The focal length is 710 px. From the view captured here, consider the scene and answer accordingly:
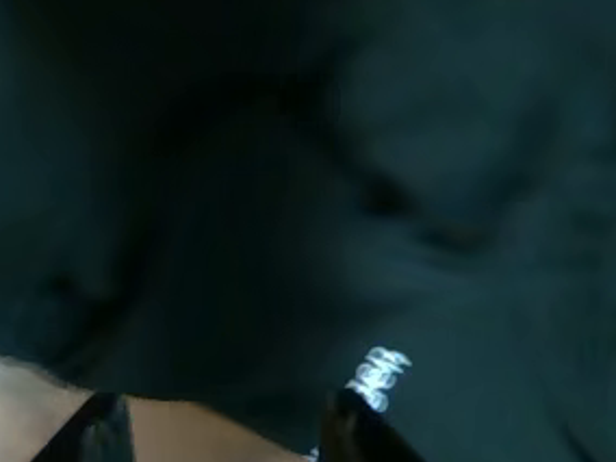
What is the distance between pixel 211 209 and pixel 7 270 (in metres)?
0.070

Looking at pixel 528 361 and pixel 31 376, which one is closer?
pixel 31 376

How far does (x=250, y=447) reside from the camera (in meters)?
0.275

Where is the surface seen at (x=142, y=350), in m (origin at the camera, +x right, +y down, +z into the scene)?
(-0.058, 0.041, 0.241)

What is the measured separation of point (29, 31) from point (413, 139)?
141 millimetres

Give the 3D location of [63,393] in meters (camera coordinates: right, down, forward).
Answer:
(-0.083, 0.055, 0.236)

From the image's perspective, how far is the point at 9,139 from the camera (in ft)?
0.675

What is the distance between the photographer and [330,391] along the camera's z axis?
0.275m

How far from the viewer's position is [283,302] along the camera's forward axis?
26.0 centimetres

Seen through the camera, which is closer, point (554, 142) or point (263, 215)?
point (263, 215)

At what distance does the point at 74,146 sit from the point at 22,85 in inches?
0.97

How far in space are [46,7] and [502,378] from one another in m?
0.226

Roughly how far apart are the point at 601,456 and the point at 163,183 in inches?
9.92

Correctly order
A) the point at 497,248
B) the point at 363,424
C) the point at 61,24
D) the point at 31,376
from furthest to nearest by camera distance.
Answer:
the point at 497,248 → the point at 31,376 → the point at 61,24 → the point at 363,424

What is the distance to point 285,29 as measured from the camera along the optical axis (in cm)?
23.7

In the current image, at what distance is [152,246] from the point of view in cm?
23.4

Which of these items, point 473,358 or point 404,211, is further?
point 473,358

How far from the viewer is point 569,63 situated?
0.292 m

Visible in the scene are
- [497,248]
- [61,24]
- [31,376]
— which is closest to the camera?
[61,24]

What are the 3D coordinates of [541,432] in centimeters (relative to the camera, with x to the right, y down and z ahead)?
(9.8, 8.6, 32.2)

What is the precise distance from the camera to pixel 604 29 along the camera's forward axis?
0.297m

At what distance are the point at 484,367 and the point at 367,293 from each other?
0.062 m

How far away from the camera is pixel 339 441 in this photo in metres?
0.086
